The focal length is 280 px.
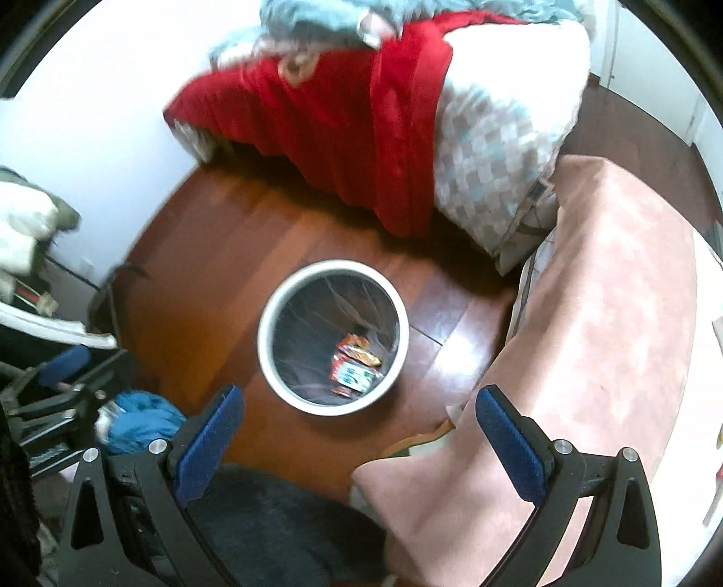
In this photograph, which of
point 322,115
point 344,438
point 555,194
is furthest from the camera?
point 344,438

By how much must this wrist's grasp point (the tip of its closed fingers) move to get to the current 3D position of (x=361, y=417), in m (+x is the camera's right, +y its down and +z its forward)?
(0.004, 0.227, 0.498)

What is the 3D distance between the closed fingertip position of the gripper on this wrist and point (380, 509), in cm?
18.5

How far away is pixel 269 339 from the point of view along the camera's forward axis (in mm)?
459

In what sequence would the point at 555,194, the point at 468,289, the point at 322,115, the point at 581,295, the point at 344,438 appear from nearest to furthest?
the point at 581,295
the point at 555,194
the point at 322,115
the point at 344,438
the point at 468,289

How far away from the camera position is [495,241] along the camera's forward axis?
19.07 inches

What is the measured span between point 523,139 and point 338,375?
549 millimetres

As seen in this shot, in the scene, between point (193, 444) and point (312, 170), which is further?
point (312, 170)

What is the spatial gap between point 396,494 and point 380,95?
57.5 centimetres

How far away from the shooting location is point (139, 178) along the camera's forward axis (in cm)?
97.0

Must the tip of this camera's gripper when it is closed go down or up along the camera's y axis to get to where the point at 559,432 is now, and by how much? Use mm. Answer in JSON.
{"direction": "down", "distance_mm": 66}

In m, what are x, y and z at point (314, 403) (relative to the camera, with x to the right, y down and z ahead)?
(-0.068, 0.148, 0.407)

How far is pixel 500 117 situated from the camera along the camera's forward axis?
304 mm

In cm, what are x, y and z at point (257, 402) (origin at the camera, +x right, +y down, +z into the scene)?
(-28.1, 26.3, 70.1)

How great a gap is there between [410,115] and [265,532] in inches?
24.76

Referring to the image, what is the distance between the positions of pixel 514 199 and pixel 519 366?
29.8 cm

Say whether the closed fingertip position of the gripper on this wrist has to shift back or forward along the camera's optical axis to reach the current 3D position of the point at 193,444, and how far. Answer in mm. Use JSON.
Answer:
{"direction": "back", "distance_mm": 64}

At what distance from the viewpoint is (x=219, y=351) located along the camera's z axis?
0.793 m

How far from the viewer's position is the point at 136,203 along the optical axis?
3.371ft

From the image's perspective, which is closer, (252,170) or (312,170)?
(312,170)

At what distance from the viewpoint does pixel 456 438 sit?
0.265 m

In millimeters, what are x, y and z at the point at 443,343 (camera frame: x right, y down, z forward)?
(201, 87, 647)

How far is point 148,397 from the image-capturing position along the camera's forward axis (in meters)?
0.637

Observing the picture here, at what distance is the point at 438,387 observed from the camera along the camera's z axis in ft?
2.010

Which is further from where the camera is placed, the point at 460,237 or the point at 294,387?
the point at 460,237

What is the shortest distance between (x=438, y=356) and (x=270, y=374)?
15.53 inches

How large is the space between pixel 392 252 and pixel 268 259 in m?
0.402
